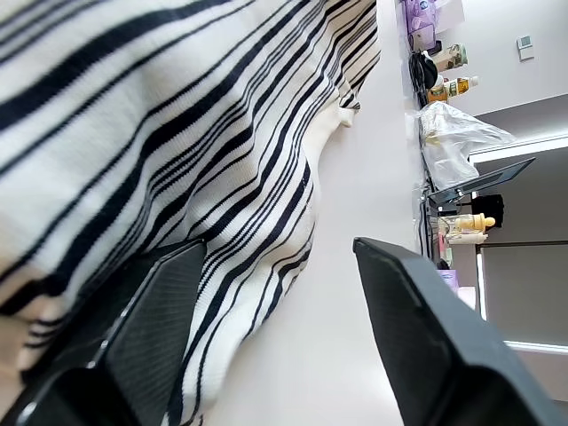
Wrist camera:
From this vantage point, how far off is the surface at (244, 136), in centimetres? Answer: 10.0 cm
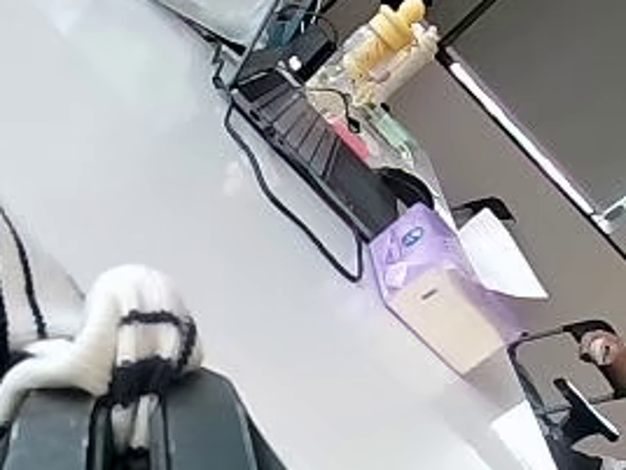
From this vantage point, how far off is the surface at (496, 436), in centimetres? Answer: 60.8 cm
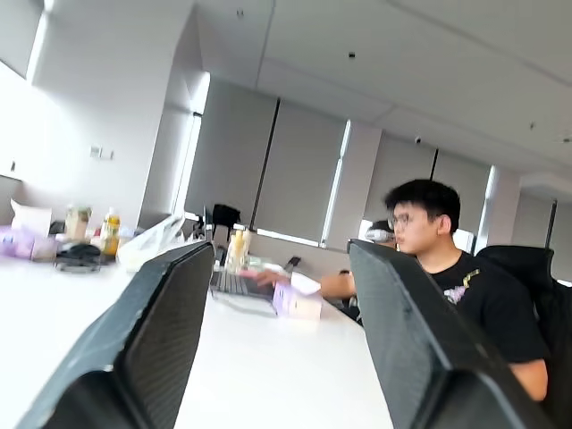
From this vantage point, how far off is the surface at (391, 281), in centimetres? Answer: 6.7 cm
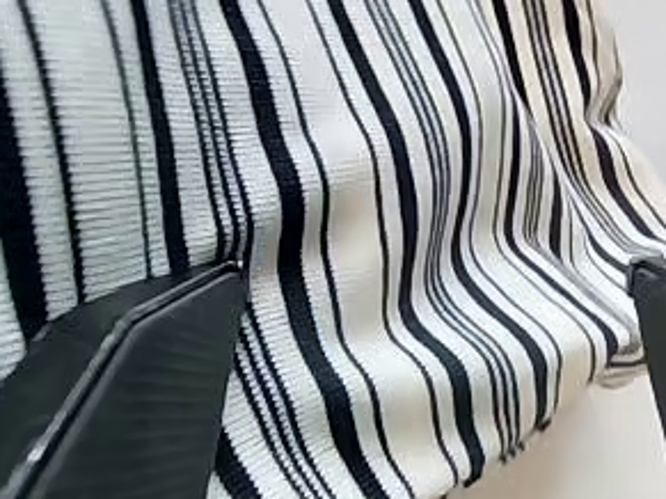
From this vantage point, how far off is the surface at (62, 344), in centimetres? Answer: 7.7 cm
